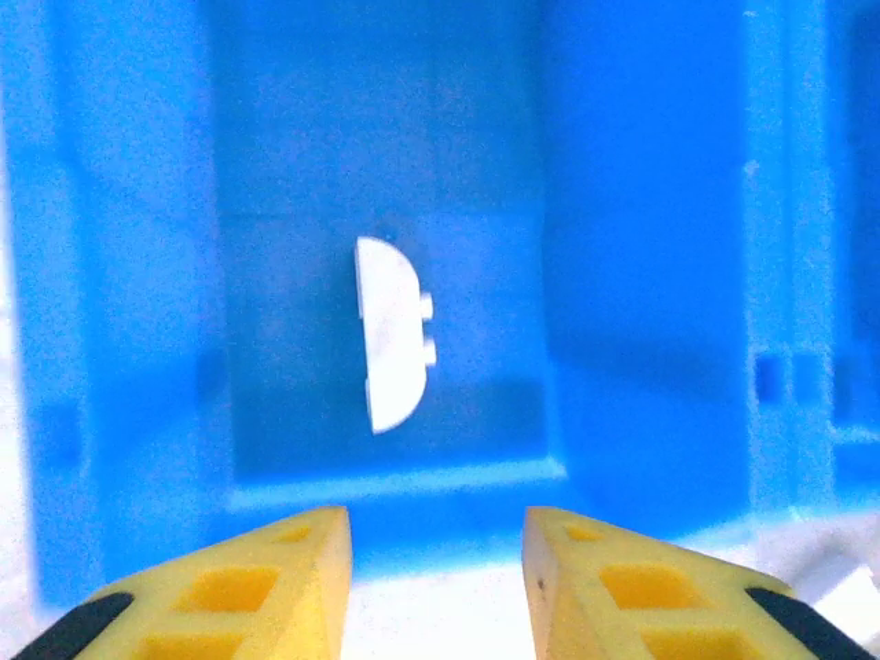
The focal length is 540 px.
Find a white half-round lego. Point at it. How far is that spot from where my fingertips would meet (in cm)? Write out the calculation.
Where the fingertips would meet: at (436, 536), depth: about 9.3 cm
White half-round lego: at (392, 334), depth: about 17.9 cm
Forward = object depth - fingertip depth = 17.9 - 9.3 = 8.6 cm
Right of the fingertips: about -1.4 cm
Down from the fingertips: about -3.4 cm
Distance = sqrt(forward^2 + right^2 + down^2) = sqrt(8.6^2 + (-1.4)^2 + (-3.4)^2) = 9.4 cm
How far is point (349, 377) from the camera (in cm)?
20.9
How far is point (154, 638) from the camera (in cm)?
5.7
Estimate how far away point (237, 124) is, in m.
0.194
